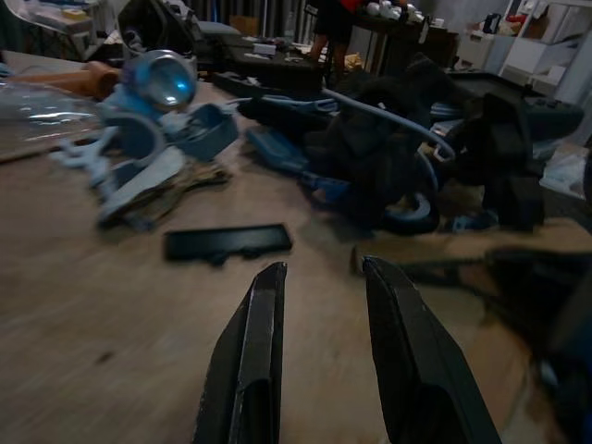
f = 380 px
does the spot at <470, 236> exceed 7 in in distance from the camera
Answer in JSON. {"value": true}
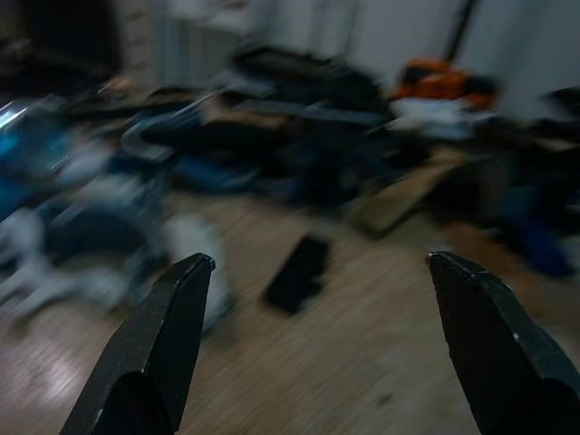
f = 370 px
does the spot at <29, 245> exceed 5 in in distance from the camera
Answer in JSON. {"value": true}
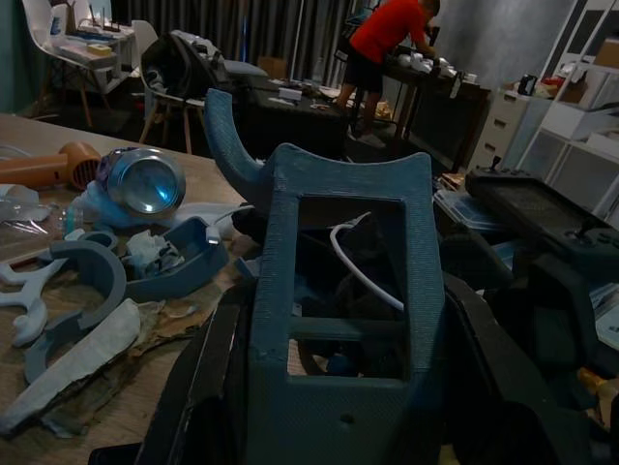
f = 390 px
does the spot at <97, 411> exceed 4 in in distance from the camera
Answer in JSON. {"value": true}
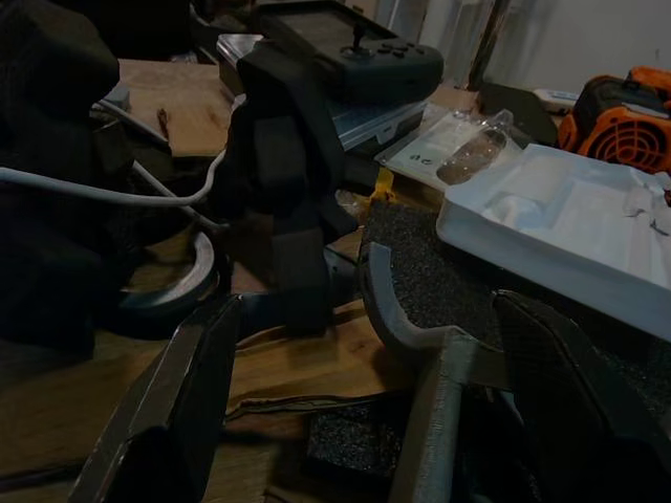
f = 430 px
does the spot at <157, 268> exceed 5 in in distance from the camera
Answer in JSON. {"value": true}
